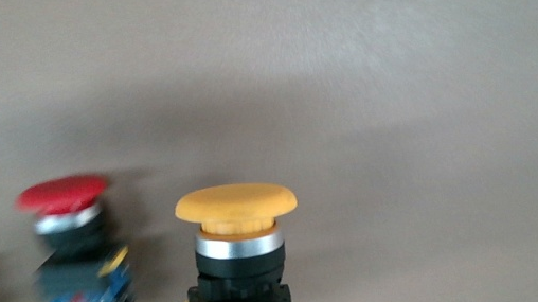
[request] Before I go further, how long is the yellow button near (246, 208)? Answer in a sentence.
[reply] At its longest, the yellow button near (246, 208) measures roughly 3.9 cm.
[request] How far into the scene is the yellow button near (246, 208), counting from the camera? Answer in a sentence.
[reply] Measured from the camera, the yellow button near (246, 208) is 13.2 cm away.
